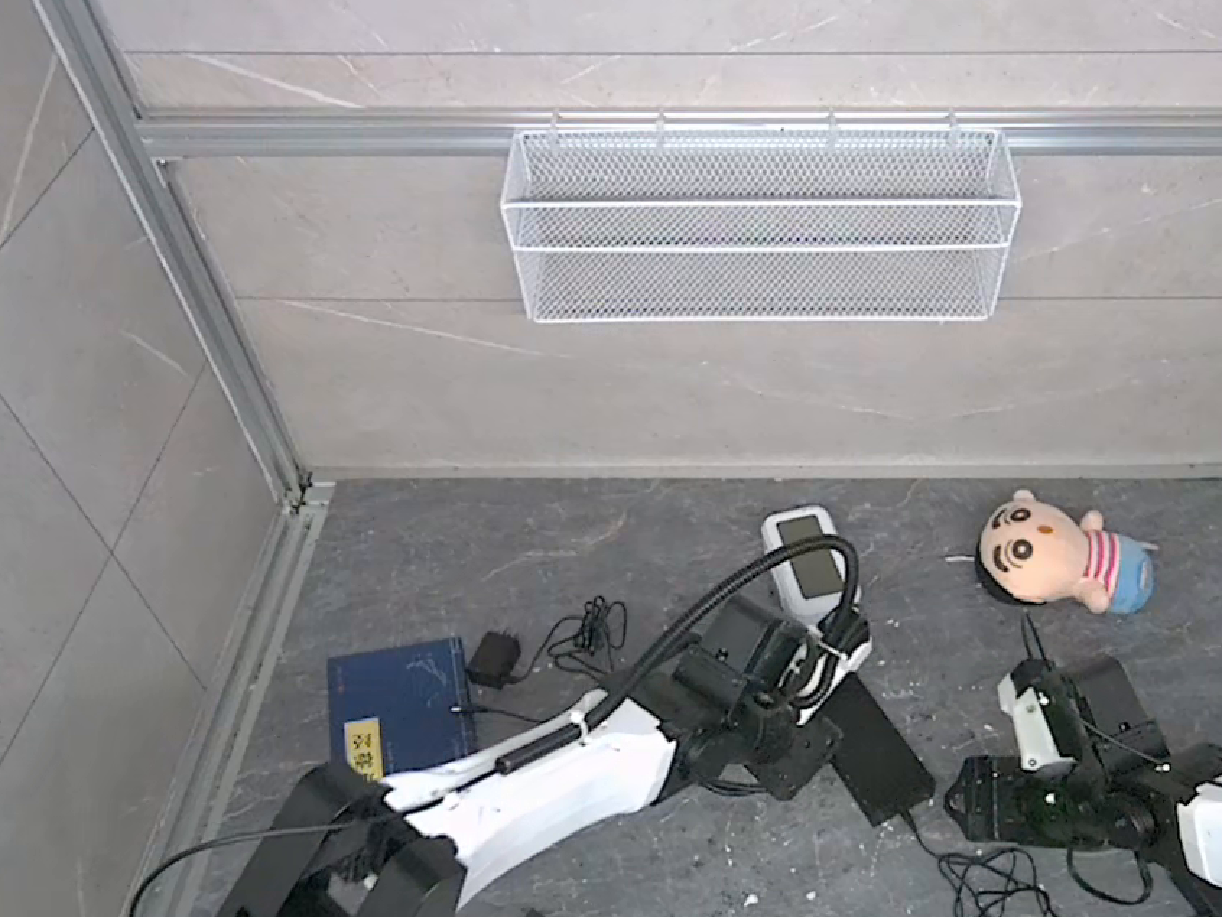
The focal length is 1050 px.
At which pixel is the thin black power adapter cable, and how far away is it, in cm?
(1000, 901), 90.0 cm
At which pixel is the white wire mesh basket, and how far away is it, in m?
(890, 236), 0.904 m
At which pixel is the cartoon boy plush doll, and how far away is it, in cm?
(1034, 549), 105.4 cm
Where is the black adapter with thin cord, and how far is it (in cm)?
(587, 644), 107.3 cm
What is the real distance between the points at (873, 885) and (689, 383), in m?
0.575
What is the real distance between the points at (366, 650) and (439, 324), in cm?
34.8
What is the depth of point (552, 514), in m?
1.201
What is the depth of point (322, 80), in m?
0.918
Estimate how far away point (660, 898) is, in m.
0.914
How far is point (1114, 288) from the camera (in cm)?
108.2
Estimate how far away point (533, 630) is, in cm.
108.6
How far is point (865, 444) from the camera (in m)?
1.237
